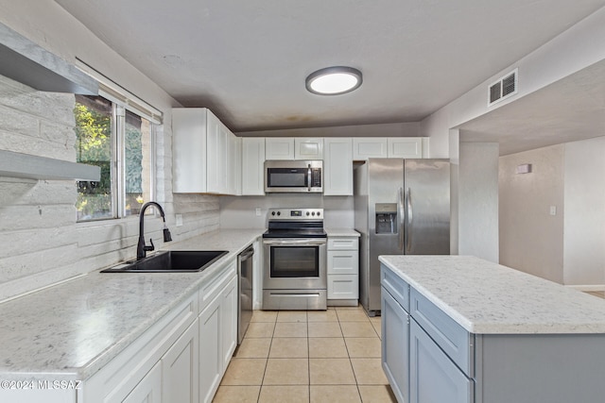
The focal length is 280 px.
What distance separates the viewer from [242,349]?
248 centimetres

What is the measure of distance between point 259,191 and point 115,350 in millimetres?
2994

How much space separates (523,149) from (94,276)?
550cm

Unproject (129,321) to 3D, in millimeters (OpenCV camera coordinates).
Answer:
(-584, 404, 947)

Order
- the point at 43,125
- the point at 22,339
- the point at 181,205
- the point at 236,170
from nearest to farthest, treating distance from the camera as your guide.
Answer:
the point at 22,339, the point at 43,125, the point at 181,205, the point at 236,170

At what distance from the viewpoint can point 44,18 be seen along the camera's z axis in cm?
131

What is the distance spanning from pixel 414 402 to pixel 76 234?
6.48 ft

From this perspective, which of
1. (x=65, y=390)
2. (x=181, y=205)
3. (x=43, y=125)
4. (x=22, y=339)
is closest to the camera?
(x=65, y=390)

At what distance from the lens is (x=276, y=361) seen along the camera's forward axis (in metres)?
2.30

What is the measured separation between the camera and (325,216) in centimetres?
405

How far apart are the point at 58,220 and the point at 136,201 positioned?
834mm

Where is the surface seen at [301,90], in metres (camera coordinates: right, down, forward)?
(-0.01, -1.03, 2.61)

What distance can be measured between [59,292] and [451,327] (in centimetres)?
167

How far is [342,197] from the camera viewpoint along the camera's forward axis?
4035mm

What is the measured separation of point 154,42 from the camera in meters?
1.74

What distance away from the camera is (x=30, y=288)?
4.00 ft

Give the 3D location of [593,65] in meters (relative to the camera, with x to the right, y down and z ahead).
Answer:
(1.67, -0.78, 1.61)

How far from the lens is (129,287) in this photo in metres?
1.32

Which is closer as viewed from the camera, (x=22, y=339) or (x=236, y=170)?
(x=22, y=339)

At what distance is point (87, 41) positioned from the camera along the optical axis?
158 centimetres

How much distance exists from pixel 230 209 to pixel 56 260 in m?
2.72

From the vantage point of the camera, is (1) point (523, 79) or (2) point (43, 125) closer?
(2) point (43, 125)
